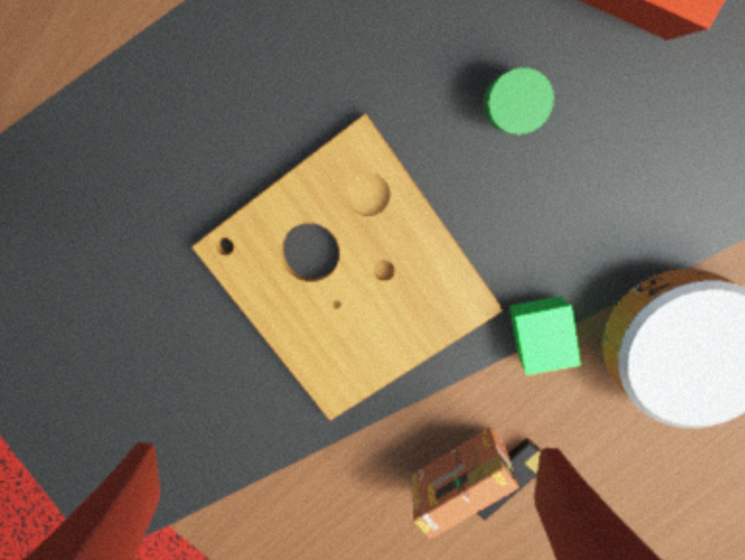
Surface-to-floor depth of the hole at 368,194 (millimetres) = 5
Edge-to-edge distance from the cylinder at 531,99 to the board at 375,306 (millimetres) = 52
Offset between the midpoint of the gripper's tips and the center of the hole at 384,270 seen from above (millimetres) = 7
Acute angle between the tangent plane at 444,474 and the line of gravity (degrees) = 0
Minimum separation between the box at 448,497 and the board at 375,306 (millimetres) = 63
